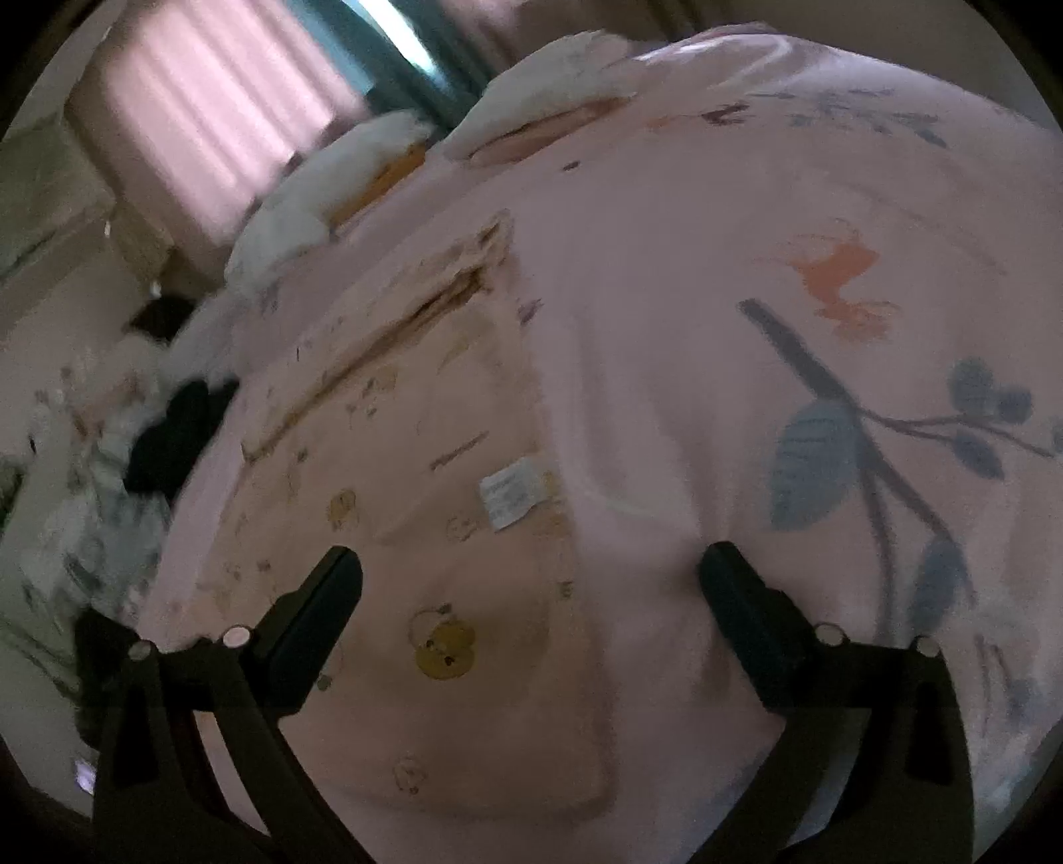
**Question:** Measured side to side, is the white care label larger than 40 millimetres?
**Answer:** no

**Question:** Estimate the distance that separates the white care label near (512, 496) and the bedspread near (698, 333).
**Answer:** 89 millimetres

